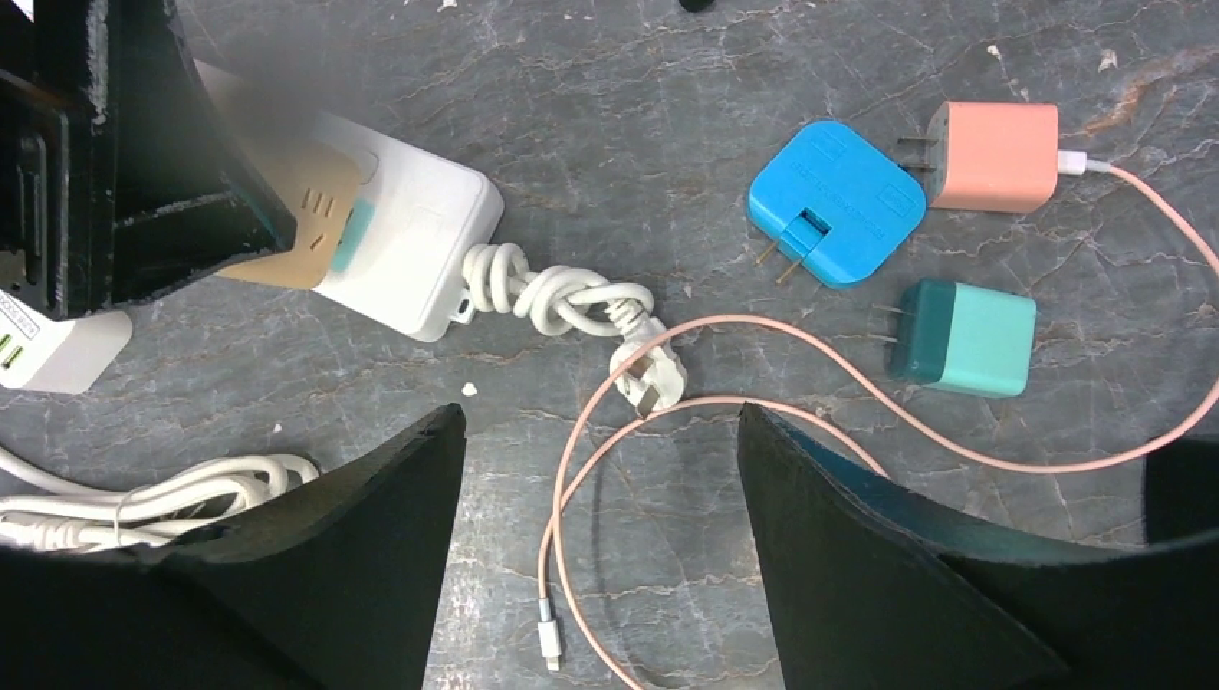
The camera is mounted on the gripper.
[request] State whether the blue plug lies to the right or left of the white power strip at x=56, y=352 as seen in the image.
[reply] Right
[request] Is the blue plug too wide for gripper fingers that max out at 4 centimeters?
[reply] Yes
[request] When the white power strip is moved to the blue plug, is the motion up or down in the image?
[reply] Up
